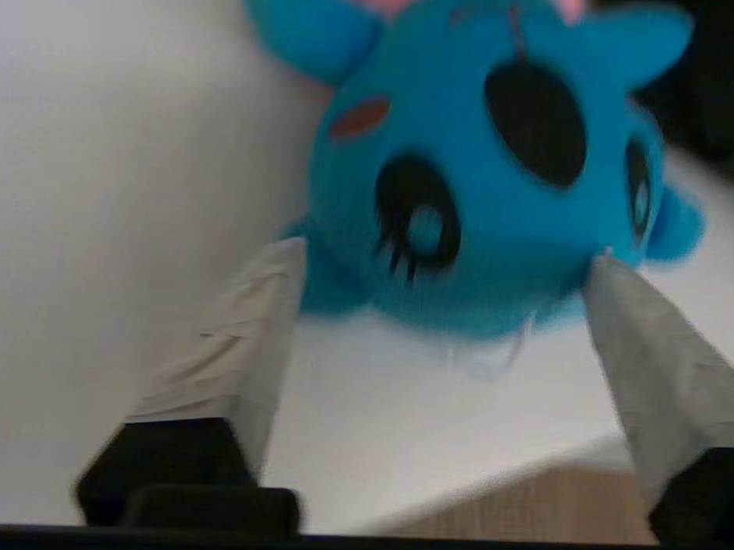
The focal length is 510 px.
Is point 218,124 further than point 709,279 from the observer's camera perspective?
No

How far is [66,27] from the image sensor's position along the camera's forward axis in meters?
0.17

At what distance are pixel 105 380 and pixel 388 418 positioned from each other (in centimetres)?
8.8

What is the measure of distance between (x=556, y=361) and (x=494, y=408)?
3.8 cm

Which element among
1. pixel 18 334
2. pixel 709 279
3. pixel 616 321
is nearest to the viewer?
pixel 616 321

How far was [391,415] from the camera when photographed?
17.5cm

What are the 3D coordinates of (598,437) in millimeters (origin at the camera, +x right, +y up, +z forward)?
(98, -69, 207)

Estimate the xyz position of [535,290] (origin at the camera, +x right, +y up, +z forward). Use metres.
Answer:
(0.046, -0.004, 0.135)

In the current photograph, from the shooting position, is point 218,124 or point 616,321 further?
point 218,124

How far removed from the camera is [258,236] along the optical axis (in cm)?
17.3

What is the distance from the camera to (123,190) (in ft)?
0.53

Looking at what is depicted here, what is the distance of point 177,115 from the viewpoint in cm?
17.4

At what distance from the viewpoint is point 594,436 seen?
0.678ft

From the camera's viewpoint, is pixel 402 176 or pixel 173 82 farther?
pixel 173 82

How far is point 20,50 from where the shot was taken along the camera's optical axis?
0.16 metres

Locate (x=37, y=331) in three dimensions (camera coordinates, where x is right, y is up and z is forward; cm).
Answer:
(-8.9, -1.5, 14.3)

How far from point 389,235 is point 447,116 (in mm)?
35

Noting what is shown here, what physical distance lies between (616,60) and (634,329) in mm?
115

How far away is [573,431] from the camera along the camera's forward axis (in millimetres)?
203

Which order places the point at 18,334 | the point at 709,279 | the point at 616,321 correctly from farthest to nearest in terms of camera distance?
the point at 709,279, the point at 18,334, the point at 616,321

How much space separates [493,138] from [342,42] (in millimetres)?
65

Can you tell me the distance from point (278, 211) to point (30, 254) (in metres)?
0.07

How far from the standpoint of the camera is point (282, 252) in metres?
0.13
